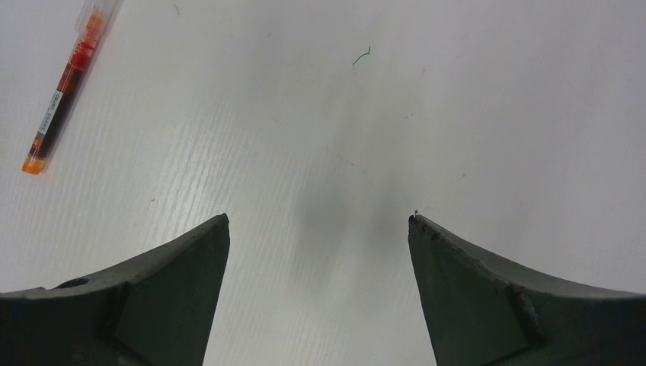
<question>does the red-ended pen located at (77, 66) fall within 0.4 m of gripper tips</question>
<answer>Yes.</answer>
